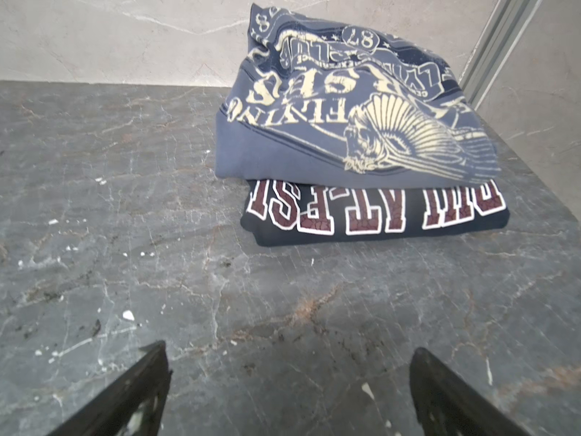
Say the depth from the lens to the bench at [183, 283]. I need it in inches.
7.2 inches.
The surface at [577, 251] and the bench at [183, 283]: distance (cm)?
The distance is about 33.1 centimetres.
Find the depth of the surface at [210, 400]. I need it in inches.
5.5 inches, roughly.
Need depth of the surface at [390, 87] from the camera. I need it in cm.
Somewhere near 16.5 centimetres.
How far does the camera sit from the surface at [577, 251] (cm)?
Close to 21.1 centimetres.
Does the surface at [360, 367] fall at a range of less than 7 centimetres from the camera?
No.
